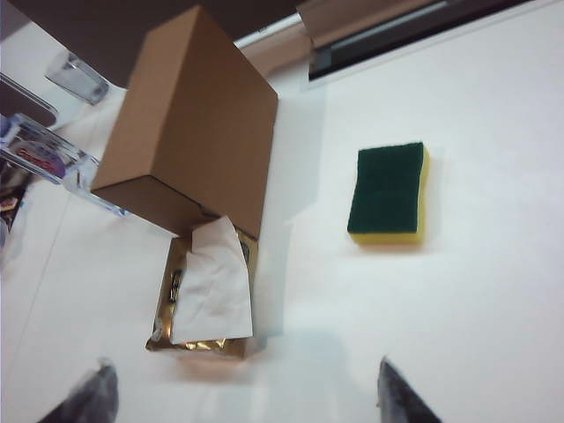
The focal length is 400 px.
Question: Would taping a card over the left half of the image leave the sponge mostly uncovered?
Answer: yes

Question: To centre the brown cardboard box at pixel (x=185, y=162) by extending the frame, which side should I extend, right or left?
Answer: left

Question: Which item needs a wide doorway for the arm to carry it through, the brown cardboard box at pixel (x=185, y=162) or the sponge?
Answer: the brown cardboard box

